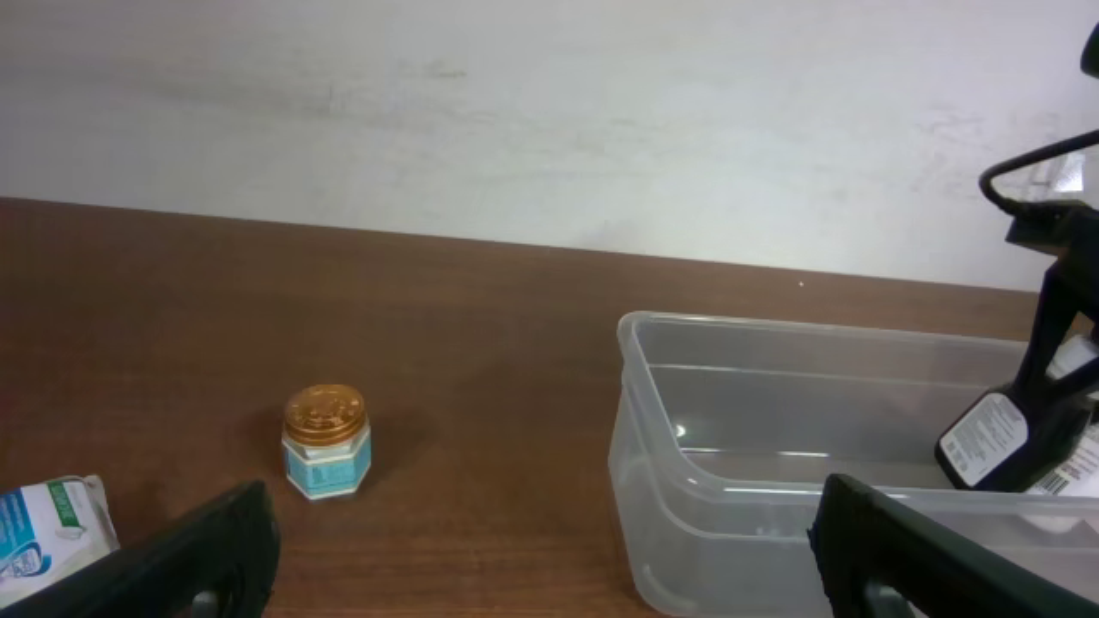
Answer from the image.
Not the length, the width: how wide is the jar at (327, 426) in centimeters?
The jar at (327, 426) measures 4.2 cm across.

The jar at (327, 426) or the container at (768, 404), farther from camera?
As for the jar at (327, 426) and the container at (768, 404), the farther away is the container.

